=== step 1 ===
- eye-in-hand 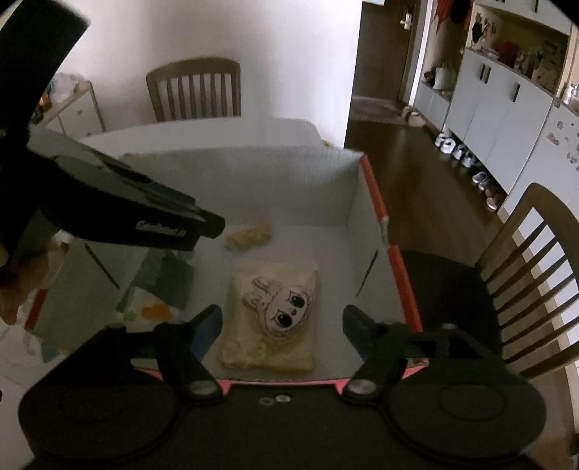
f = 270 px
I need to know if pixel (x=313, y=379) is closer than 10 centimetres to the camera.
no
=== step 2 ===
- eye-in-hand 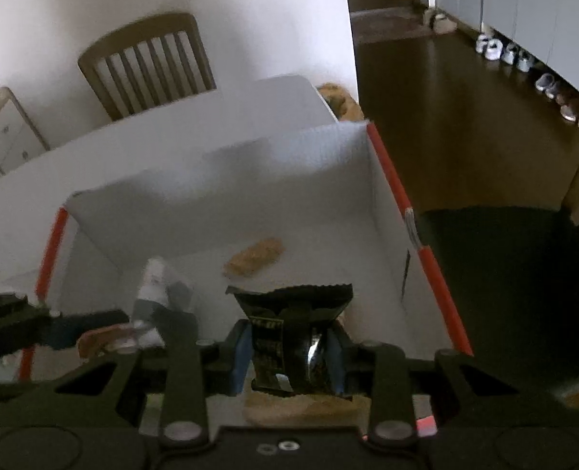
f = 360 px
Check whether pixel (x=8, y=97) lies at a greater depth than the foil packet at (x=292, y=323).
yes
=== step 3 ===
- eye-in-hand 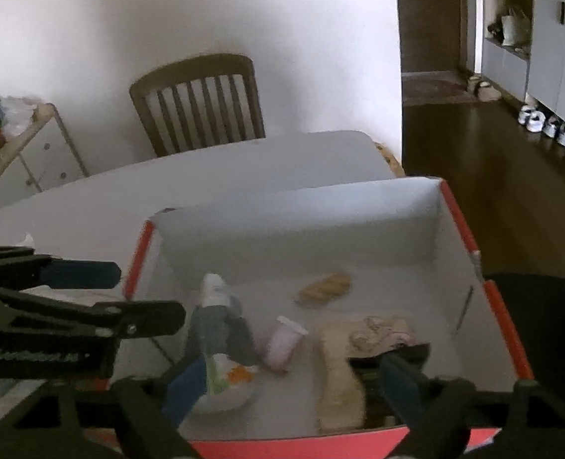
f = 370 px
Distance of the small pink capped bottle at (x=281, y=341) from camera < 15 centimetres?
no
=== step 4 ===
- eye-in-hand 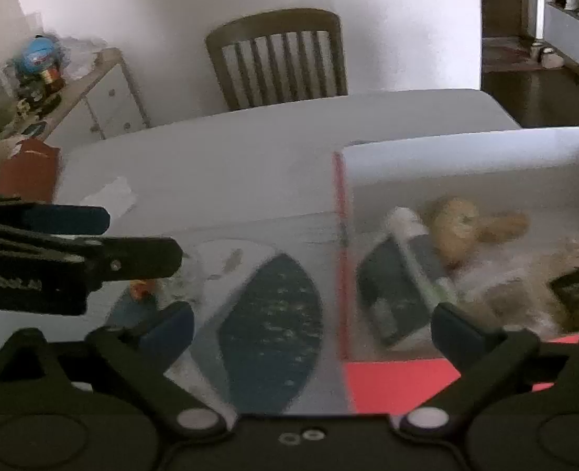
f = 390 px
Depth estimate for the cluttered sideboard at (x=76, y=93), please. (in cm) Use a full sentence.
The cluttered sideboard at (x=76, y=93) appears at a camera distance of 101.2 centimetres.
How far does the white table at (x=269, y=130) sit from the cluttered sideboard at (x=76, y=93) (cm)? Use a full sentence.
Taking depth into account, the cluttered sideboard at (x=76, y=93) and the white table at (x=269, y=130) are 78.7 centimetres apart.
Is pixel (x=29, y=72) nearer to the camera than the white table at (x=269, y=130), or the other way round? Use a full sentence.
Between the white table at (x=269, y=130) and pixel (x=29, y=72), the one closer to the camera is the white table at (x=269, y=130).
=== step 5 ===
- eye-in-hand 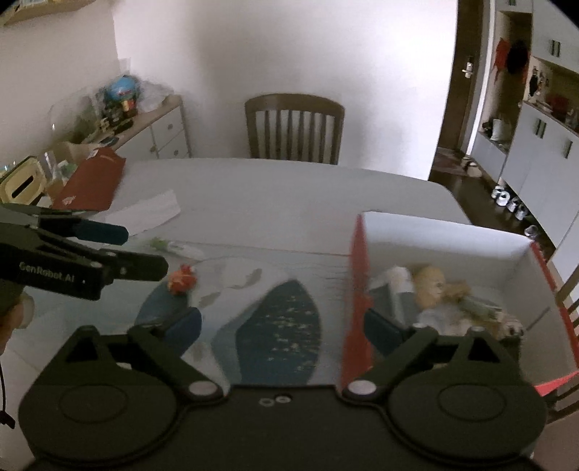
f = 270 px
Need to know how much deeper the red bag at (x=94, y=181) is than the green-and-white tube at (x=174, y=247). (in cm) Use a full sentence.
Along the viewing axis, the red bag at (x=94, y=181) lies beyond the green-and-white tube at (x=174, y=247) by 13.4 centimetres.
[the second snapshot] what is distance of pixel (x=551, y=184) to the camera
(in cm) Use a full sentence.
As far as I can tell, pixel (x=551, y=184) is 123.0 centimetres from the camera.
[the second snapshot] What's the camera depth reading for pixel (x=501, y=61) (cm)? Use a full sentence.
The estimated depth of pixel (x=501, y=61) from the camera is 184.4 centimetres.
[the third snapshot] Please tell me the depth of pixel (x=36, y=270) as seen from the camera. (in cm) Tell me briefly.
In camera coordinates, pixel (x=36, y=270) has a depth of 18.4 centimetres.
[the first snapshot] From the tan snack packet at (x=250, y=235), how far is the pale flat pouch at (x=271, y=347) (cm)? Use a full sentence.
The vector from the tan snack packet at (x=250, y=235) to the pale flat pouch at (x=271, y=347) has a length of 13.7 centimetres.
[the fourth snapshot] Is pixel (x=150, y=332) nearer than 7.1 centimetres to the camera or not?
no
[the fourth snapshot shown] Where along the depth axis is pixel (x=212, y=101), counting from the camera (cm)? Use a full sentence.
Relative to the camera, pixel (x=212, y=101) sits at a depth of 137.7 centimetres.
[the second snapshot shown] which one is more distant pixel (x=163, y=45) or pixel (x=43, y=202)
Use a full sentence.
Ranking pixel (x=163, y=45) and pixel (x=43, y=202) by depth, the farther comes out as pixel (x=163, y=45).
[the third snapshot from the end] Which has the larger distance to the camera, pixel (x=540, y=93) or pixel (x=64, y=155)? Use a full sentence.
In terms of distance to the camera, between pixel (x=540, y=93) and pixel (x=64, y=155) the larger belongs to pixel (x=540, y=93).
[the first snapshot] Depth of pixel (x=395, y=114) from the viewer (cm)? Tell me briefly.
The camera's distance to pixel (x=395, y=114) comes out to 238.4 centimetres.
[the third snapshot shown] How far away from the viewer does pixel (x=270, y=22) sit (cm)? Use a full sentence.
Seen from the camera, pixel (x=270, y=22) lies at a depth of 110.3 centimetres.
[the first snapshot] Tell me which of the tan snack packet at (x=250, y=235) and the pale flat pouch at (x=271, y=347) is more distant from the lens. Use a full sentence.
Of the tan snack packet at (x=250, y=235) and the pale flat pouch at (x=271, y=347), the one farther from the camera is the tan snack packet.
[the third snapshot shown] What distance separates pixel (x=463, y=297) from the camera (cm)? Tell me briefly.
In camera coordinates, pixel (x=463, y=297) has a depth of 27.1 centimetres.
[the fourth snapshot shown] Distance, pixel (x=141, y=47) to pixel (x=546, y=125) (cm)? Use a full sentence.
Measured point to point, pixel (x=141, y=47) and pixel (x=546, y=125) are 198.6 centimetres apart.
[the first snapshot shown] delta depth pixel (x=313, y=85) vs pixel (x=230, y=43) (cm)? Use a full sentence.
Pixel (x=313, y=85) is more remote from the camera than pixel (x=230, y=43) by 18.1 centimetres.
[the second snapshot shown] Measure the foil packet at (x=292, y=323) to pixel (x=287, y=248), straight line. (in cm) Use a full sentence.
distance from the foil packet at (x=292, y=323) to pixel (x=287, y=248) is roughly 20.3 centimetres
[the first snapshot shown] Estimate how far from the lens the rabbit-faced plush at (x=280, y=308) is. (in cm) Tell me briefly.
The depth of the rabbit-faced plush at (x=280, y=308) is 20.1 centimetres.
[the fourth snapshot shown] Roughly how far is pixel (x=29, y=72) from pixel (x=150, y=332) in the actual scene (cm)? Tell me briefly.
distance from pixel (x=29, y=72) to pixel (x=150, y=332) is roughly 143.4 centimetres
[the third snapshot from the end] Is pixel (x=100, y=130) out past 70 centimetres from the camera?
yes
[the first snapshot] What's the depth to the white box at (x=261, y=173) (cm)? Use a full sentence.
From the lens, the white box at (x=261, y=173) is about 27.6 centimetres away.
